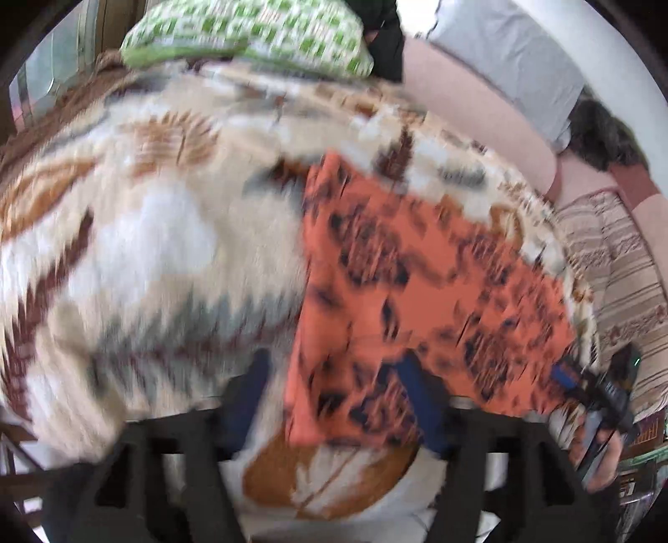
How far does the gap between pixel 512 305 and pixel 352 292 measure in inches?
8.35

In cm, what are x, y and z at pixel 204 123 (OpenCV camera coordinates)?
(-15.4, -19.7, 23.3)

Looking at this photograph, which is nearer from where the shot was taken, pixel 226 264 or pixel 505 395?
pixel 226 264

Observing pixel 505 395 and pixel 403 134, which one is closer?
pixel 505 395

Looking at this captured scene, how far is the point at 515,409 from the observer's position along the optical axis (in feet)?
0.654

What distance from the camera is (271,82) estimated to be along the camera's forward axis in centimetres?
30.7

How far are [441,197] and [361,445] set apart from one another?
1.120 feet

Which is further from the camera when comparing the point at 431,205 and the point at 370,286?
the point at 431,205

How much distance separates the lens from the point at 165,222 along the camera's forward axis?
0.158 m

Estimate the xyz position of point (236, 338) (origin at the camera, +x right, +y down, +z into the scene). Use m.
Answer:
(-0.062, 0.033, 0.155)

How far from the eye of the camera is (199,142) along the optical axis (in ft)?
0.712

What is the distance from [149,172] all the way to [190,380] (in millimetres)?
187

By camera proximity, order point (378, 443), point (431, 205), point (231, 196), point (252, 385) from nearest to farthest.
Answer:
point (252, 385), point (378, 443), point (231, 196), point (431, 205)

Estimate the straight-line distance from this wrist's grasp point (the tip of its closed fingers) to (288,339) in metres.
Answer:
0.049

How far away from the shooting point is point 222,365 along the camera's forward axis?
0.475 ft

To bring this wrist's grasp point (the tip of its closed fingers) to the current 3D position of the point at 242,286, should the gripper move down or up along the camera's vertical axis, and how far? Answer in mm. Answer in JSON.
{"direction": "up", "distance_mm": 35}

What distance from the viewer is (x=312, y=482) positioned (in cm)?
14.1

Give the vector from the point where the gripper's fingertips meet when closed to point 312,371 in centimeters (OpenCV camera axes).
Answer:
(-1.3, 1.9, 2.8)

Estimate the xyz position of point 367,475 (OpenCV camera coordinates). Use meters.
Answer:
(0.026, 0.143, 0.154)

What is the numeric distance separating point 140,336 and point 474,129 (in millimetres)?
771

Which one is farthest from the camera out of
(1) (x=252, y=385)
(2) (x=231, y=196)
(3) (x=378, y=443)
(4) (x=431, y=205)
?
(4) (x=431, y=205)

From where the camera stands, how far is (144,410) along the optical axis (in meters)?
0.113

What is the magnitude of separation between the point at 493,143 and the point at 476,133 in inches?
2.59

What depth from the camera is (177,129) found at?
216 mm

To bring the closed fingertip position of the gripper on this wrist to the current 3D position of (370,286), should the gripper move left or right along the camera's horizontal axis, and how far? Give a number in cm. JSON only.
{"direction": "right", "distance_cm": 2.9}

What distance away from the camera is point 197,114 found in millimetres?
239

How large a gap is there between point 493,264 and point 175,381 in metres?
0.341
